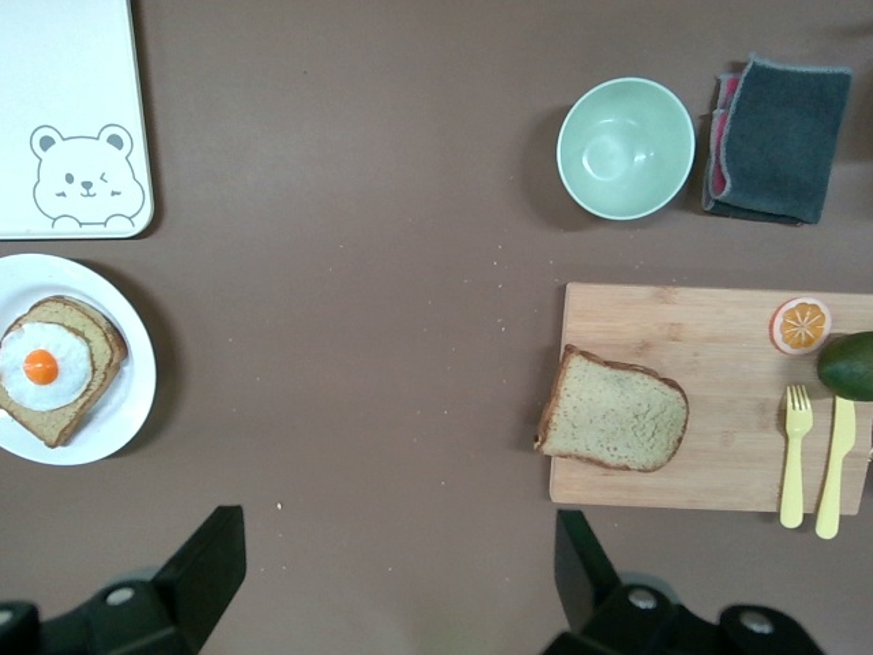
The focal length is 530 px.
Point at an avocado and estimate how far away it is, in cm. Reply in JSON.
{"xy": [847, 355], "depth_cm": 48.9}
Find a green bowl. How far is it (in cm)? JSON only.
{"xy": [625, 142], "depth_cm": 49.9}
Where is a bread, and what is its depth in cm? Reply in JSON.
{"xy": [614, 415], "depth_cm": 53.5}
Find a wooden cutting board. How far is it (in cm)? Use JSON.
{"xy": [704, 337], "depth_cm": 53.3}
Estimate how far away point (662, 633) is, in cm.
9.5
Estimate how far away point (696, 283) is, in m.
0.536
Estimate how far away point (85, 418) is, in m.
0.576
